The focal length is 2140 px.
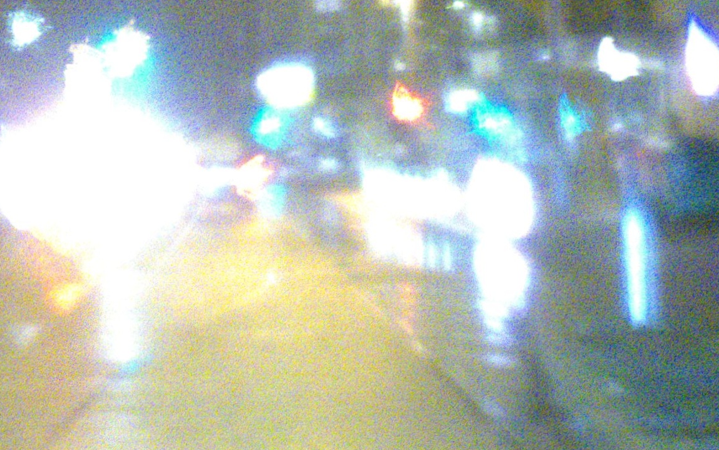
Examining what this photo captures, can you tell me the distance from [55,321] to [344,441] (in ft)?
24.9

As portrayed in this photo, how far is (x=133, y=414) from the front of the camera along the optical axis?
1225 cm

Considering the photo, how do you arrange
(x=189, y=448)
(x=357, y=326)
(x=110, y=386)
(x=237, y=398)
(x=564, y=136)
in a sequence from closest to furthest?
1. (x=189, y=448)
2. (x=237, y=398)
3. (x=110, y=386)
4. (x=357, y=326)
5. (x=564, y=136)

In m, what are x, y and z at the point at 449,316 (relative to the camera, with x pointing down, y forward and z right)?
(1.58, 37.52, 1.56)

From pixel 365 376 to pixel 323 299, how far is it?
22.0 feet

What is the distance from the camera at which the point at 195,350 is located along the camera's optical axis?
15.9m

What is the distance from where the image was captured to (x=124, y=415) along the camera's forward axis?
11.7 meters

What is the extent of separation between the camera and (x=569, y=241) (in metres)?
37.4

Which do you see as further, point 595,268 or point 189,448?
point 595,268

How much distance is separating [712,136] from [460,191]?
19.8 feet

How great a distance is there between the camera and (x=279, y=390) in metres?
13.5

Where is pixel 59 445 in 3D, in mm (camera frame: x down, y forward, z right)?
(1122, 10899, -1533)

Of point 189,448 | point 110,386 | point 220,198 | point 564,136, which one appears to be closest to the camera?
point 189,448

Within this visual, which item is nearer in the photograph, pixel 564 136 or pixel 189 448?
pixel 189 448

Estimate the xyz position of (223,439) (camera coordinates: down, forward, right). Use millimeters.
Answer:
(1109, 11119, -708)

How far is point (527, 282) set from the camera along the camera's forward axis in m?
35.5

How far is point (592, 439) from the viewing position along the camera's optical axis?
11.5 meters

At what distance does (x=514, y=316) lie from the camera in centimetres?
3544

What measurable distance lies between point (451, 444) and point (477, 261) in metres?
24.5

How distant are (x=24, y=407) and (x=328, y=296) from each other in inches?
365

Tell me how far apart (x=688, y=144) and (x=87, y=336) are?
63.0 ft

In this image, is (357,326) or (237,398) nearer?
(237,398)

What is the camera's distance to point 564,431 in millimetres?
11636
